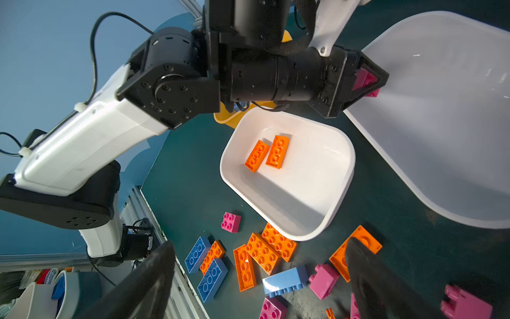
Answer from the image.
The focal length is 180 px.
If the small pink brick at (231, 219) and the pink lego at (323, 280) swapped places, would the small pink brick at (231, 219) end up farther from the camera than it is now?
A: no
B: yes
A: no

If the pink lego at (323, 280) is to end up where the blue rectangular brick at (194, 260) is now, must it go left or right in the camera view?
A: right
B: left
B: left

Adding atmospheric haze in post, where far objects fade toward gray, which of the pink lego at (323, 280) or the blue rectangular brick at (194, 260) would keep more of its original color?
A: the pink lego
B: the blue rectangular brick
A: the pink lego

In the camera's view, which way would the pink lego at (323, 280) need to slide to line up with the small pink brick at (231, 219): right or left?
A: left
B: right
A: left

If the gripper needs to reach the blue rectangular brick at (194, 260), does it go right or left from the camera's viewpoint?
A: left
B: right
A: left

